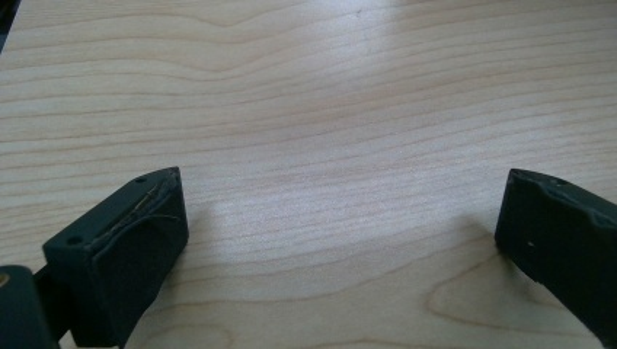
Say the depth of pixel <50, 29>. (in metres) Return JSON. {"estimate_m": 0.133}
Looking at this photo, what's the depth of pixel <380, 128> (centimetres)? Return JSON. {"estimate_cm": 11.1}
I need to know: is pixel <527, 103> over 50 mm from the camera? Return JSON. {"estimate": true}
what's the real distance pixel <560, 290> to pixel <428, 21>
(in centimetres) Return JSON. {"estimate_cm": 11.2}
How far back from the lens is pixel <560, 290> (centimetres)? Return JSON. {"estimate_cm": 6.5}
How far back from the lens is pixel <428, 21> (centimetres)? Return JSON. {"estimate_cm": 13.3}
